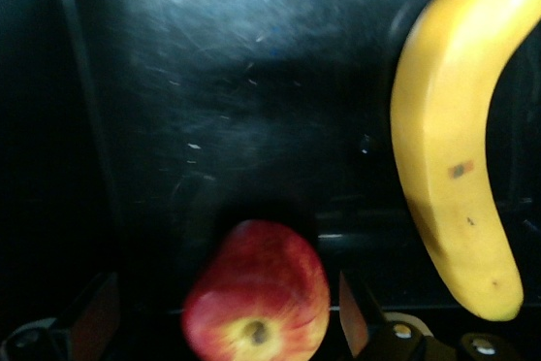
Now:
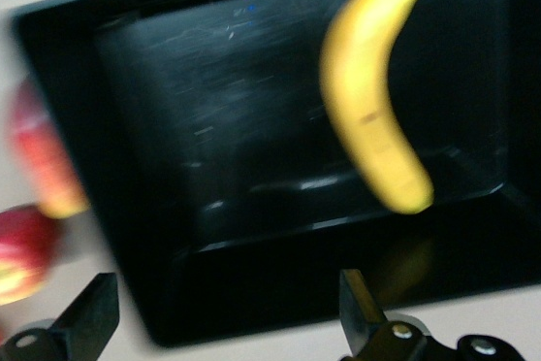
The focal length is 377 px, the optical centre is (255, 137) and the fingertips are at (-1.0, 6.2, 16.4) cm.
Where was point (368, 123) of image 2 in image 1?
[457, 176]
